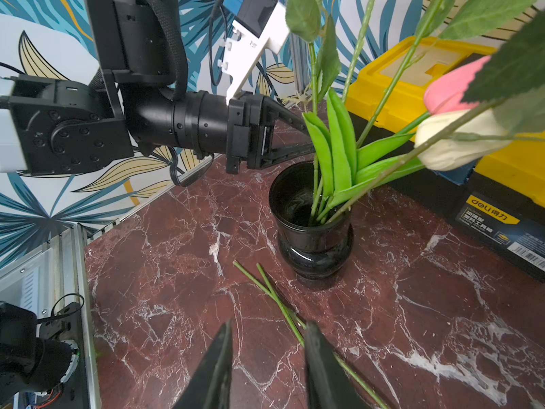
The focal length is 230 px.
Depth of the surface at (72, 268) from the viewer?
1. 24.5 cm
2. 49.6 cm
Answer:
2.
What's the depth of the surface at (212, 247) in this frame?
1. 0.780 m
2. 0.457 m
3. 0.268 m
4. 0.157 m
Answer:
2.
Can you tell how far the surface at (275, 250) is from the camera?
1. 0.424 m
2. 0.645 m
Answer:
1.
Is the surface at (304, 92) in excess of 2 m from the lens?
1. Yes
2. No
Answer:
2.
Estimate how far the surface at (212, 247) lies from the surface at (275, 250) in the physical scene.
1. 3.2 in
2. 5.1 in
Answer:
2.
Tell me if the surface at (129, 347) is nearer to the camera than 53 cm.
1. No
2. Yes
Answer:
2.
